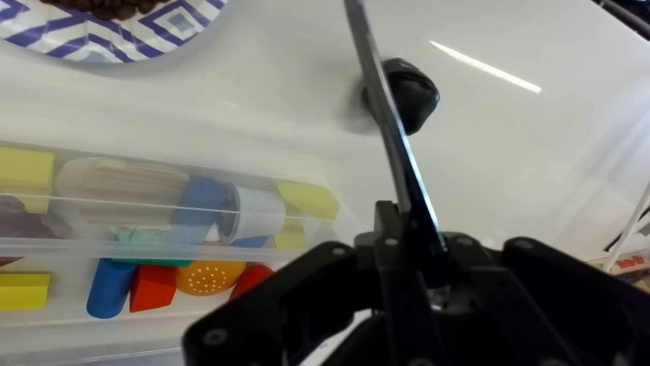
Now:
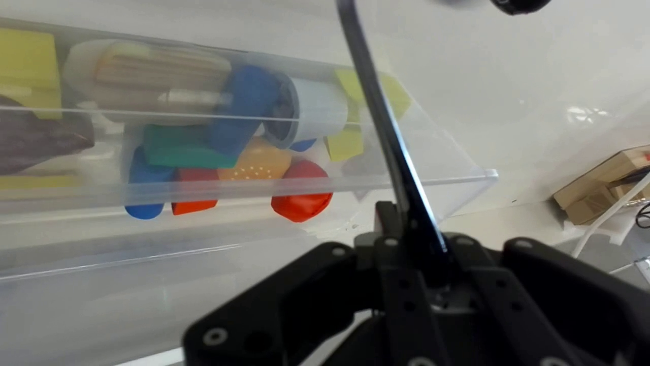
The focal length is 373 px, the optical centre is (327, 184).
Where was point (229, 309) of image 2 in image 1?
on the gripper
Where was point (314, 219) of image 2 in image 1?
hidden
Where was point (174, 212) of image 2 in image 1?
[131, 309]
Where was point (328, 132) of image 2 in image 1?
[269, 229]
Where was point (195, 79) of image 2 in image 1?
[160, 187]
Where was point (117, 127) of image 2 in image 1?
[91, 228]
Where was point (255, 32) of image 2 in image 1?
[209, 153]
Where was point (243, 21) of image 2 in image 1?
[199, 145]
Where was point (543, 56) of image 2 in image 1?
[454, 174]
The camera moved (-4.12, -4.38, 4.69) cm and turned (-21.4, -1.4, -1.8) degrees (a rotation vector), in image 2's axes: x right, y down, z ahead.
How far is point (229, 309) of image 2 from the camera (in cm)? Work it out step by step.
Match in image 1: it moves with the camera, so can't triangulate
Estimated depth: about 9.5 cm
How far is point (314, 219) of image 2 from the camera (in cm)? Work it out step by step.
Match in image 1: hidden, so can't triangulate
Estimated depth: about 42.6 cm
